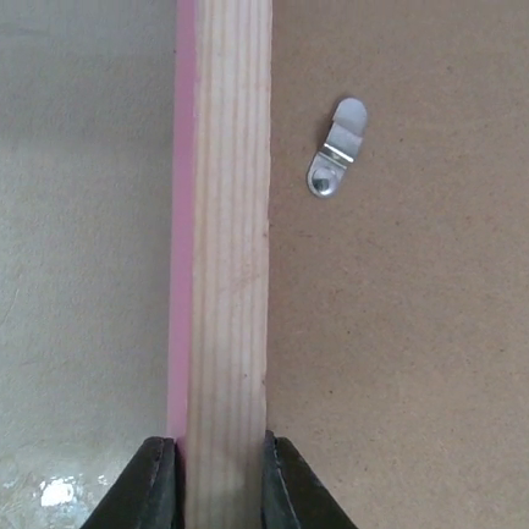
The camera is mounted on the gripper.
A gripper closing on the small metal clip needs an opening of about 15 mm.
